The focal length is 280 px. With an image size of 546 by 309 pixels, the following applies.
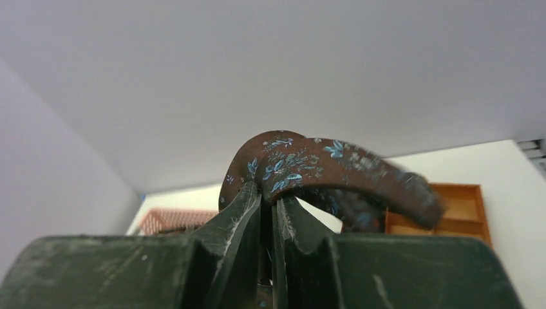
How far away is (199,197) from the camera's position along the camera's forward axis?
0.91 meters

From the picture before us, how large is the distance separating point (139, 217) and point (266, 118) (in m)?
0.58

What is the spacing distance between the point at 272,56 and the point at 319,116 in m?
0.19

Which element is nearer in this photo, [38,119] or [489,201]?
[489,201]

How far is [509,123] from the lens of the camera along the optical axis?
65.2 centimetres

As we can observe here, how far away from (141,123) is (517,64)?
0.90 meters

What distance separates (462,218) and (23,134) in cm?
103.3

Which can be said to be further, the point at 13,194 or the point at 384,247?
the point at 13,194

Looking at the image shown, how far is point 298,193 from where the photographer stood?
0.387 ft

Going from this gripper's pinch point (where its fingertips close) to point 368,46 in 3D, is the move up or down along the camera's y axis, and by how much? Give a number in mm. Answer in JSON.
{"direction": "up", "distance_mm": 238}

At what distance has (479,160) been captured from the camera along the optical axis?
2.173ft

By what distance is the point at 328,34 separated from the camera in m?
0.56

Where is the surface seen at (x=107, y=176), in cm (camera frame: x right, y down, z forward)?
(-53.1, 7.3, 90.3)

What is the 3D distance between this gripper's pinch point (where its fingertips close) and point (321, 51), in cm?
50.8

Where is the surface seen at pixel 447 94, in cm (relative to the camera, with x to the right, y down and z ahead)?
(39.4, -13.3, 62.0)

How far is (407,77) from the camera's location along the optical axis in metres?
0.60

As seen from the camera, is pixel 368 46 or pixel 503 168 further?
pixel 503 168

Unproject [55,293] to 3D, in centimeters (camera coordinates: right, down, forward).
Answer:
(-2.3, 1.5, 3.0)

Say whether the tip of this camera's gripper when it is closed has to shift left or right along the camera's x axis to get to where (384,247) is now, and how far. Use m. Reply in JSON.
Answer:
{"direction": "right", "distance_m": 0.017}

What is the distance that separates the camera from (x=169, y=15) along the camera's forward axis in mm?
570

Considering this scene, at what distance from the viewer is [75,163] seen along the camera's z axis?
80.9 centimetres

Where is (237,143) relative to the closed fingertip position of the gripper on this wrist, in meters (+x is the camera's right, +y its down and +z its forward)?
(-0.093, -0.049, 0.644)

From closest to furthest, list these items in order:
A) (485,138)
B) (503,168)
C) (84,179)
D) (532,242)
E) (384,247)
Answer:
(384,247), (532,242), (503,168), (485,138), (84,179)

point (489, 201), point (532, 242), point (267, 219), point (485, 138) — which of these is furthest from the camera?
point (485, 138)

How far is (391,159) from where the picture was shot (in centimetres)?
75.9

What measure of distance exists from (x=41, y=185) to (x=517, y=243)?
1.07 metres

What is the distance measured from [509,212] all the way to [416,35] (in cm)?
39.9
